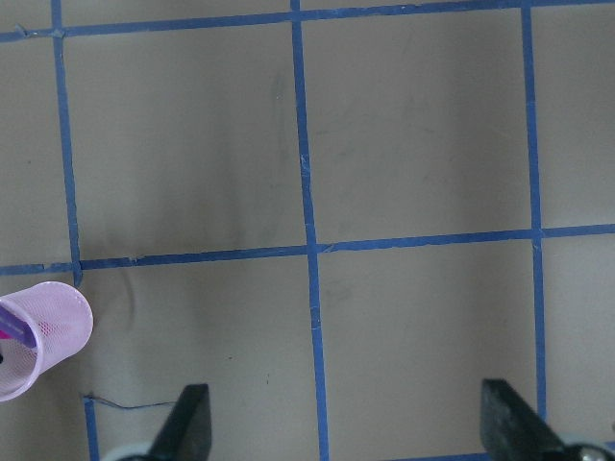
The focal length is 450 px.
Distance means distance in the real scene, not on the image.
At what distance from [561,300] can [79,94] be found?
1.798 feet

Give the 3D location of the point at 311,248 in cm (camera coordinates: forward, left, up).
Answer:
(46.9, -0.2, -1.9)

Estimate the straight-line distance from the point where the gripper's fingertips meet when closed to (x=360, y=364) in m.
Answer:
0.330

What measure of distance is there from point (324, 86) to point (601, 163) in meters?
0.301

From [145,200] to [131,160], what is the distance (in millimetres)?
43

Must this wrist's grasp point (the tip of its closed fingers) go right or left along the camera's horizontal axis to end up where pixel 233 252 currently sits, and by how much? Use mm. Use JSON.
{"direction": "left", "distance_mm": 92}

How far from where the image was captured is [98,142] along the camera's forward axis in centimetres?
46.0

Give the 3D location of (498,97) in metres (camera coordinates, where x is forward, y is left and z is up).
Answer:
(0.462, -0.195, 0.138)

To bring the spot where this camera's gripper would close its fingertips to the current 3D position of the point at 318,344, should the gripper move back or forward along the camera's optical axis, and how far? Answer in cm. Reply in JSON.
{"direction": "forward", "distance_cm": 31.4}

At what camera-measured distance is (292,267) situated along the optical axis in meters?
0.470

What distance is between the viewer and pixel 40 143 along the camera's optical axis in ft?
1.506

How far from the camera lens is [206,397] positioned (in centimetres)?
14.0

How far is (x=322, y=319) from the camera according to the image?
47.3cm

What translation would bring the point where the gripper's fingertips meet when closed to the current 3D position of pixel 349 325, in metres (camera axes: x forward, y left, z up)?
(0.314, -0.030, -0.043)

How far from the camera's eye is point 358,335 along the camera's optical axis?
1.557ft

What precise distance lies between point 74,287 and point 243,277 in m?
0.177

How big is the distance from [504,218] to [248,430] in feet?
1.158

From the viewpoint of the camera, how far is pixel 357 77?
18.08 inches

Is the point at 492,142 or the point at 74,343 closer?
the point at 74,343

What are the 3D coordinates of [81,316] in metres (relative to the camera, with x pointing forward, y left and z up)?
(0.441, 0.226, -0.085)

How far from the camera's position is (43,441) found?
1.565 feet

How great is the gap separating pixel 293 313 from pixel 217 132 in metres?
0.205

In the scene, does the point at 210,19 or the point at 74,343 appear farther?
the point at 210,19

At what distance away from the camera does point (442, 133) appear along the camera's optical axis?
1.521 feet
